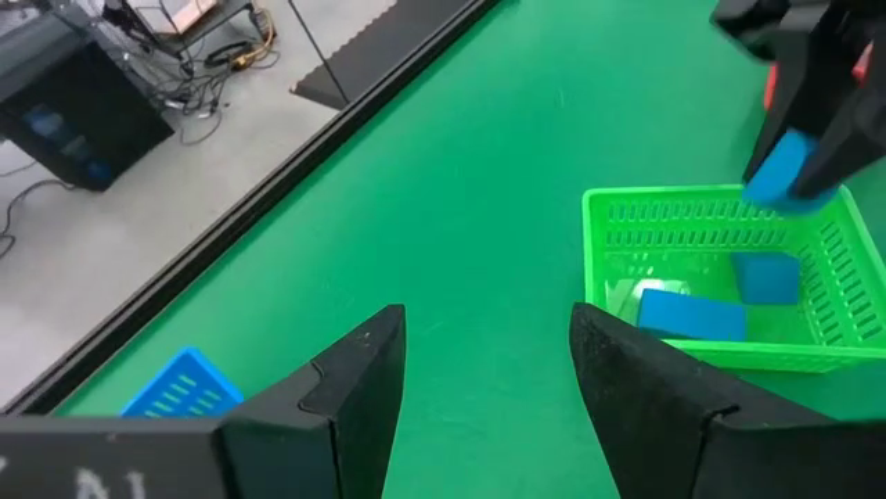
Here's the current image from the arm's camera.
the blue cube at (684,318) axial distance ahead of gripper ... 15.0 centimeters.
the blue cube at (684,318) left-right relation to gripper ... Right.
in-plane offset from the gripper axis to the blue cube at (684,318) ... Right by 13.7 centimeters; down by 7.6 centimeters.
